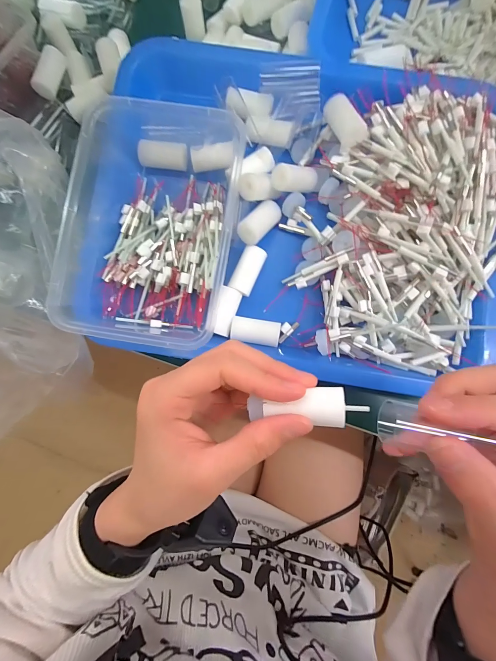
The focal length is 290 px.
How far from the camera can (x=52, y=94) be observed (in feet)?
0.943

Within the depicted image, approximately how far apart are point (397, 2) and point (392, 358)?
13.94 inches

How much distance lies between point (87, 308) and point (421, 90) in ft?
1.041

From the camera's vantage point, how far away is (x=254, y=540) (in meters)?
0.357

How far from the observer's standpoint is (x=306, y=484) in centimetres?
41.3

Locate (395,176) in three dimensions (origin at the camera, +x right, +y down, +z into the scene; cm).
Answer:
(11.1, -11.6, 22.1)

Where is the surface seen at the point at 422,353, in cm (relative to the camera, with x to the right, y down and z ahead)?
(14.0, 1.9, 23.6)

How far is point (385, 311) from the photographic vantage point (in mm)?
234

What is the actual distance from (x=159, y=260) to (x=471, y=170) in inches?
9.58

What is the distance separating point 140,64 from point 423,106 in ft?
0.769

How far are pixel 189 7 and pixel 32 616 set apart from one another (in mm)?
535

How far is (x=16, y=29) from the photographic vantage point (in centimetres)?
25.9

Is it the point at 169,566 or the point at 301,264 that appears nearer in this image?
the point at 301,264

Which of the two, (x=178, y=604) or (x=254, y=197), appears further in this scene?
(x=178, y=604)

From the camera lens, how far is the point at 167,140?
26.3 centimetres

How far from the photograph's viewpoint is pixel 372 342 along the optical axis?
237 millimetres

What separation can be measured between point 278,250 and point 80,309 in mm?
172

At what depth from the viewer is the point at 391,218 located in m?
0.228

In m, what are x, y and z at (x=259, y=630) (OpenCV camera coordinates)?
(0.011, 0.284, 0.278)

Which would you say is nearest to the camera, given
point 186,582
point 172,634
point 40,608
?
point 40,608

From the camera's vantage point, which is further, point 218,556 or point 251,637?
point 218,556

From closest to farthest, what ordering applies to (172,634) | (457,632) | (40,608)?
(457,632)
(40,608)
(172,634)

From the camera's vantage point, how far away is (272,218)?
248 mm
